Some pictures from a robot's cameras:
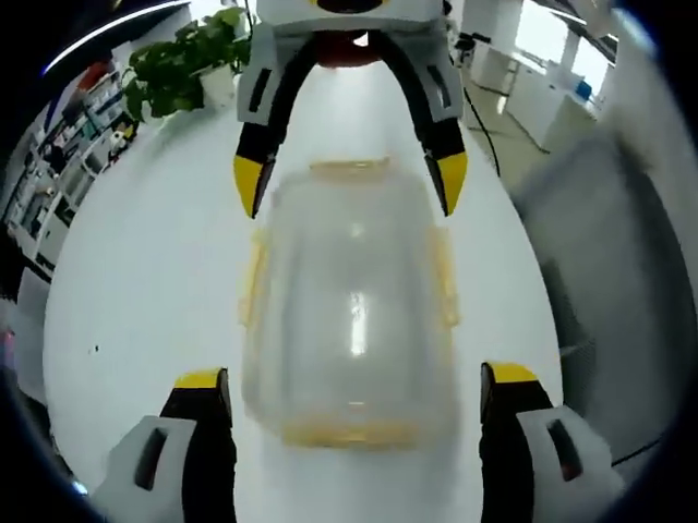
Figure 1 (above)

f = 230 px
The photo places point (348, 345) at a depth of 6.8 inches.
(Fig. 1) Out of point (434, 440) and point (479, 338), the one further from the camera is point (479, 338).
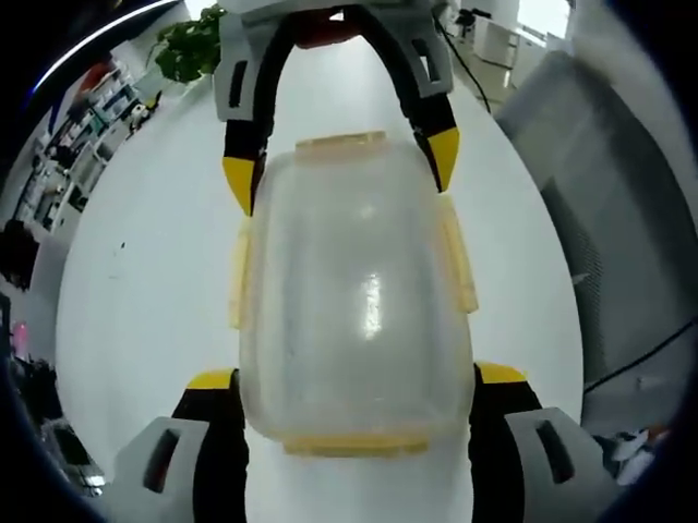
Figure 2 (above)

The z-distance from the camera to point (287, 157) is 5.8 inches.
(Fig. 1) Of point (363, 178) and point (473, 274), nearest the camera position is point (473, 274).
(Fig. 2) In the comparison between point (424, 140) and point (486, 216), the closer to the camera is point (424, 140).
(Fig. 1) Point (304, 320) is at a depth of 7.2 inches.
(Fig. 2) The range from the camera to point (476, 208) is 7.7 inches.
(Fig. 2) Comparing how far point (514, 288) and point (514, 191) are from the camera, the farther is point (514, 191).
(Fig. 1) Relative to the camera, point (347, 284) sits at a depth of 7.8 inches.
